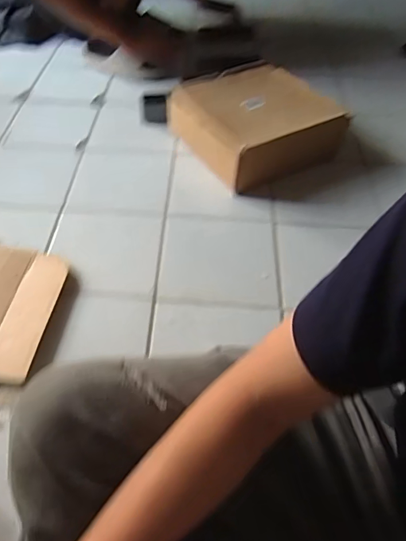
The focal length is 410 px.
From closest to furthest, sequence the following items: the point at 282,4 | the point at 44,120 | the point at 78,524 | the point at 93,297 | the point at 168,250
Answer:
the point at 78,524 < the point at 93,297 < the point at 168,250 < the point at 44,120 < the point at 282,4

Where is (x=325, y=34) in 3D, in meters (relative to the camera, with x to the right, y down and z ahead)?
(0.368, -0.721, 1.389)

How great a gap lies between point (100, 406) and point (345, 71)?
4.085ft

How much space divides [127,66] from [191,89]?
13.03 inches

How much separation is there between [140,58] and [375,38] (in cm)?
73.7

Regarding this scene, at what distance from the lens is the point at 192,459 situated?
282 millimetres

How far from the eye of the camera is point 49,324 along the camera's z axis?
1.975 feet

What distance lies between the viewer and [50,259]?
2.285 ft

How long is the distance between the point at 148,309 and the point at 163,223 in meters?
0.187

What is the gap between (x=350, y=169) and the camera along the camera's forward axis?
2.995 ft

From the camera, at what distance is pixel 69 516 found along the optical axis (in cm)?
29.0

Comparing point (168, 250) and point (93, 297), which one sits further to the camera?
point (168, 250)

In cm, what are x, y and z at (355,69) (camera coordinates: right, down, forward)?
(42.1, -55.8, 126.6)

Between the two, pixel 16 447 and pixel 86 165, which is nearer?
pixel 16 447

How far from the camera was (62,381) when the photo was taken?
333 mm

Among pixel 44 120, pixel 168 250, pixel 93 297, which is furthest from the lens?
pixel 44 120

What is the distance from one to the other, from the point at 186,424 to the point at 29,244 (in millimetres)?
561

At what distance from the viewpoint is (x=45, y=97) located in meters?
1.060

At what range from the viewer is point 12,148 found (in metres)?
0.887

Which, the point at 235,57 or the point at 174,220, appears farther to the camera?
the point at 235,57

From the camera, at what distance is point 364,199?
0.872m

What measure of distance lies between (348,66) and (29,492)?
1345mm

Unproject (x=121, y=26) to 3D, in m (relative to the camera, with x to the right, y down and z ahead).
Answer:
(-0.222, -0.649, 1.144)
